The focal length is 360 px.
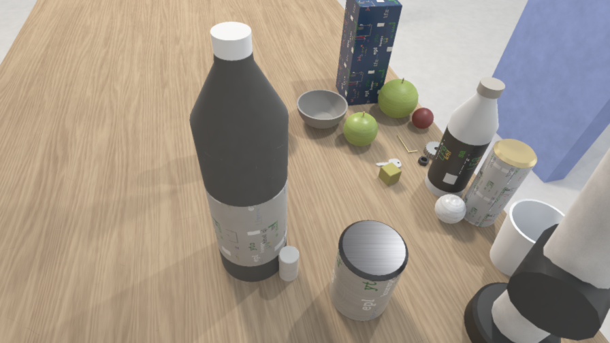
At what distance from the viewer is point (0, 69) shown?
0.771 m

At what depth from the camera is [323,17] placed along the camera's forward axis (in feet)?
3.350

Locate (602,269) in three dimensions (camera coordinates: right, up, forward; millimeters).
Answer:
(234, -77, 286)

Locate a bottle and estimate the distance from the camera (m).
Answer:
(466, 140), 0.495 m

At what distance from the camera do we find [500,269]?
491 millimetres

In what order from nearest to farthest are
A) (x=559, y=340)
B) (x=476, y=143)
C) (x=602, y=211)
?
(x=602, y=211)
(x=559, y=340)
(x=476, y=143)

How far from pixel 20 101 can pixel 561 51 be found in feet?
6.291

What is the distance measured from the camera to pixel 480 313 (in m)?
0.415

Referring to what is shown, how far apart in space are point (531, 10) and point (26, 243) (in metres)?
2.049

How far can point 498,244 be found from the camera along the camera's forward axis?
1.579 feet

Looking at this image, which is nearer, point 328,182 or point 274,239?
point 274,239

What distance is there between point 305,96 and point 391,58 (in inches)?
80.93

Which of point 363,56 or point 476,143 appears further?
point 363,56

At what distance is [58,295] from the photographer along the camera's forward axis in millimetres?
443

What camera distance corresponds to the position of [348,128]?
2.049 ft

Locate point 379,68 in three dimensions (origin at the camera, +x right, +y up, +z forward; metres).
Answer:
(0.141, 0.194, 0.687)

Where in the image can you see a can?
(498, 181)

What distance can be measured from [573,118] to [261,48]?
4.738 ft

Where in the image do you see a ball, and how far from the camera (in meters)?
(423, 118), 0.669 meters

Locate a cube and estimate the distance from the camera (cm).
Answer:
[389,173], 57.7 cm

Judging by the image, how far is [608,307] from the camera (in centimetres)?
30.5
